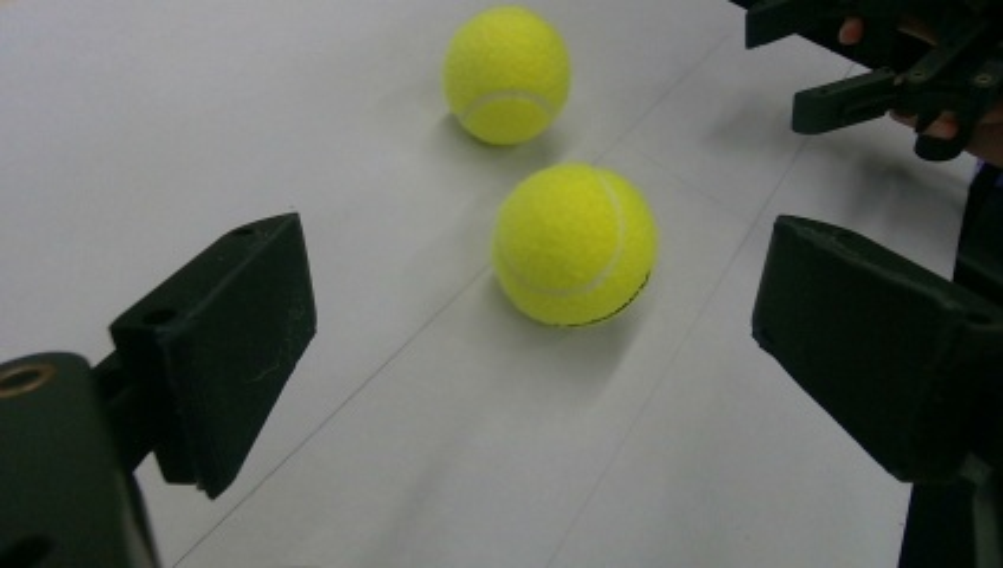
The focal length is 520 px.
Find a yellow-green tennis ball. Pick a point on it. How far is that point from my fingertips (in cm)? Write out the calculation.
Where the fingertips would meet: at (523, 261), depth ≈ 10.8 cm
Yellow-green tennis ball: at (507, 69), depth ≈ 23.8 cm
Ahead = object depth − fingertip depth = 23.8 − 10.8 = 13.0 cm
Right of the fingertips ≈ -0.2 cm
Down from the fingertips ≈ -9.5 cm
Straight-line distance = √(ahead² + right² + down²) = √(13.0² + (-0.2)² + (-9.5)²) = 16.1 cm
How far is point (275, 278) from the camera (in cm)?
8.4
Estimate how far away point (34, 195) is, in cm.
21.5
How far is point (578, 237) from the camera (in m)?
0.181
